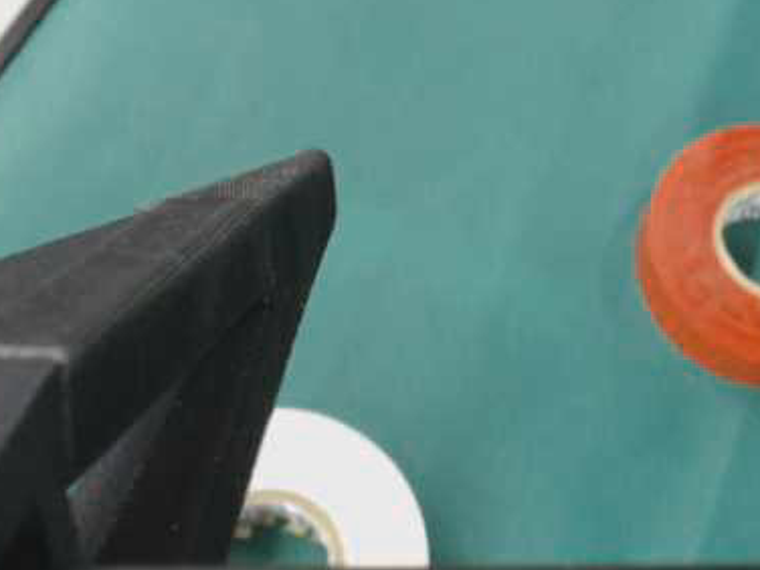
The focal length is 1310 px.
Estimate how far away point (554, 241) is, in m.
0.366
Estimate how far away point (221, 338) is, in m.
0.122
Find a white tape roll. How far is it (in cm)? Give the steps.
Pixel: (324, 482)
Endpoints: (325, 547), (369, 443)
Span in pixels = √((369 - 325)² + (547 - 443)²) = 113 px
True span ≈ 2.6 cm
Distance = focal length × true span / span in pixels = 1310 × 2.6 / 113 = 30.1 cm
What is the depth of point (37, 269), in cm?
10.6
